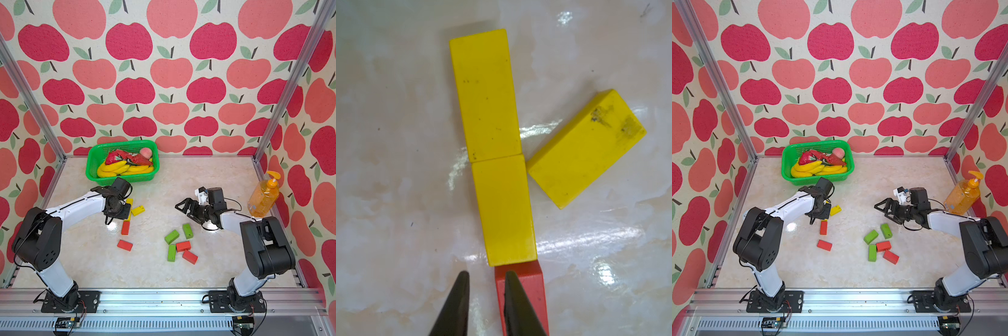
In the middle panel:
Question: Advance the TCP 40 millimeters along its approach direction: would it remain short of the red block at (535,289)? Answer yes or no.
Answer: no

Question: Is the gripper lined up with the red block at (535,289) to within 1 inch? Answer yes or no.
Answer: no

